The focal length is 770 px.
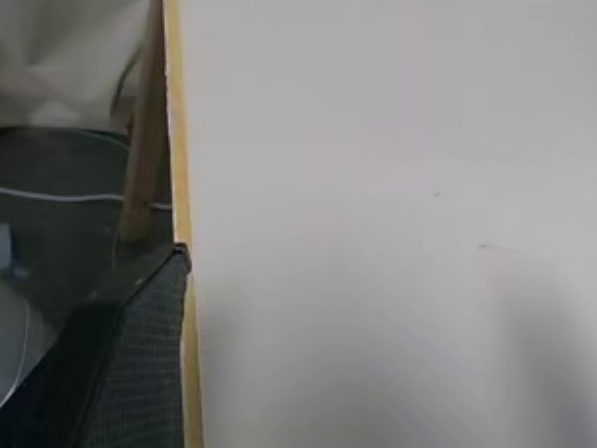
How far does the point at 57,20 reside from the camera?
48.24 inches

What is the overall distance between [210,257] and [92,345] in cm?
8.4

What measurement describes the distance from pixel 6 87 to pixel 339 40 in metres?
1.165

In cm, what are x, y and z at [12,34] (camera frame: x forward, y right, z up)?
(123.1, -44.2, 29.6)

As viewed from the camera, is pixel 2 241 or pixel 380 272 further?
pixel 2 241

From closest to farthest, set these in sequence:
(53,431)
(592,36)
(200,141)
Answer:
(53,431) → (200,141) → (592,36)

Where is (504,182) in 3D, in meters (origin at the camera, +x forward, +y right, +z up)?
(0.212, 0.058, 0.012)

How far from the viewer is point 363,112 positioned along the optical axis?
0.747 ft

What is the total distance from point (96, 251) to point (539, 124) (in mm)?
1027

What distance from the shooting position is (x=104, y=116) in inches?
53.79

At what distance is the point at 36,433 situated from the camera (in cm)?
8.4

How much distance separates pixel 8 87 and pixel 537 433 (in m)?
1.283

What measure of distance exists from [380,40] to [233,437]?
0.152 meters

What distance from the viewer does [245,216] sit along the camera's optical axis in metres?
0.192

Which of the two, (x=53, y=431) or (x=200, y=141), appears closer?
(x=53, y=431)

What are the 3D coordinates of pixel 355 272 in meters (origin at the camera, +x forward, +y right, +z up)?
(0.183, 0.014, -0.011)

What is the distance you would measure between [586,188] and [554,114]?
34 millimetres

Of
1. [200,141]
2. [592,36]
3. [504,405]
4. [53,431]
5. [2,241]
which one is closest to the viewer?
[53,431]

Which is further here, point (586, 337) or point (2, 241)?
point (2, 241)

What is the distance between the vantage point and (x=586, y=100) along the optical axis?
246mm

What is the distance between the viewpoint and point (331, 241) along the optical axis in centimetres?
18.9

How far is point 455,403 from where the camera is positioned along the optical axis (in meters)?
0.161

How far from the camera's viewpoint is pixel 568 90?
0.248m
